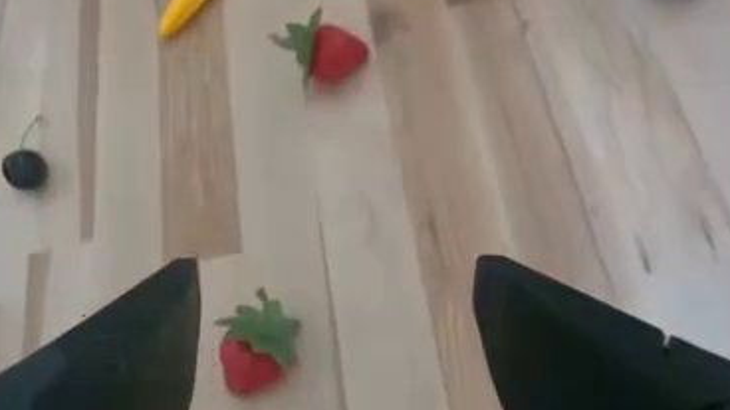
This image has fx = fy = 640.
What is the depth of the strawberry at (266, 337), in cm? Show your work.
Physical size ≈ 3.9 cm
Edges: (224, 369), (292, 318)
Apparent size = √((292 − 224)² + (369 − 318)²) = 85 px
Distance = focal length × physical size / apparent size = 640 × 3.9 / 85 = 29.4 cm
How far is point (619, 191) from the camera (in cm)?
28.5
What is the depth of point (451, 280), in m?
0.292
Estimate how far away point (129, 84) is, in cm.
40.1
